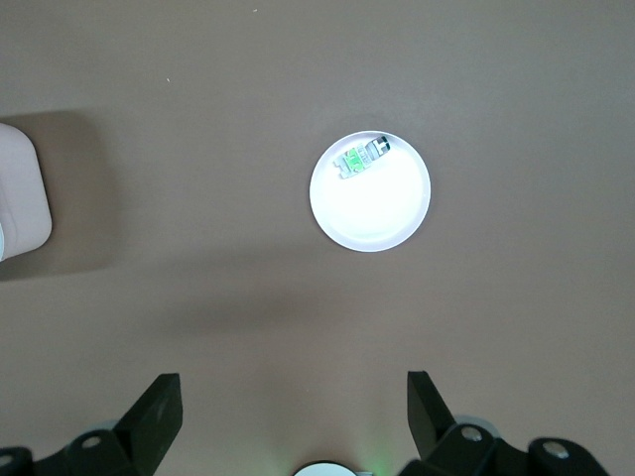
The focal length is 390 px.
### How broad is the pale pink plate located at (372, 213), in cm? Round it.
Probably around 19 cm.

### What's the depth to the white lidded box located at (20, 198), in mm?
Roughly 543 mm from the viewpoint.

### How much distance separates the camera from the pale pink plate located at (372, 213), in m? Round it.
The pale pink plate located at (372, 213) sits about 0.61 m away.

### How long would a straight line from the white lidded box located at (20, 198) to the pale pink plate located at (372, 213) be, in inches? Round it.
I'd say 20 in.

